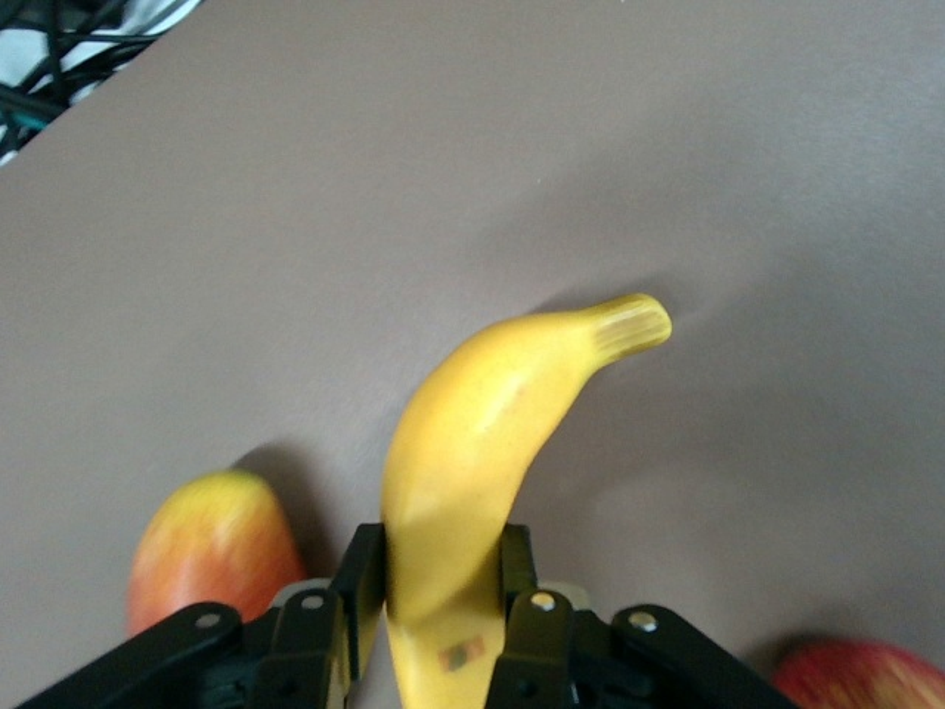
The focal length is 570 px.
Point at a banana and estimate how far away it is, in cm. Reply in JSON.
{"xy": [473, 429], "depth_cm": 15.1}
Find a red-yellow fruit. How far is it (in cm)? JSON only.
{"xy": [207, 547], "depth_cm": 19.2}
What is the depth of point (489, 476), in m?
0.151
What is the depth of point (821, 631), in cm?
20.3
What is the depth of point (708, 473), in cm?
20.7
